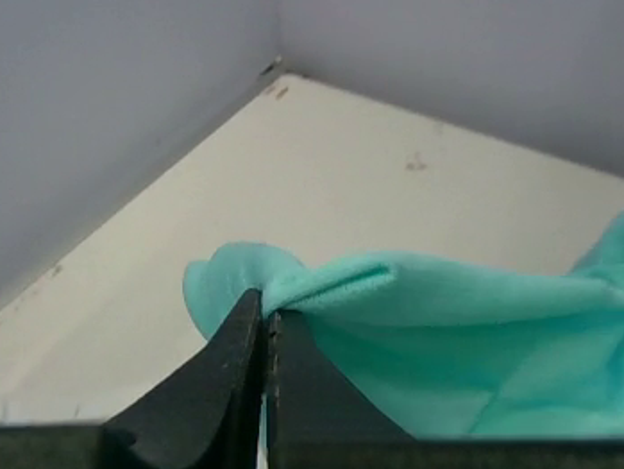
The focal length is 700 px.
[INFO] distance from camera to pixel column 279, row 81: 99.4 cm
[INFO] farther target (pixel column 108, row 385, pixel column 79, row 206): Pixel column 79, row 206
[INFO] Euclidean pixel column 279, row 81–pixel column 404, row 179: 27.7 cm
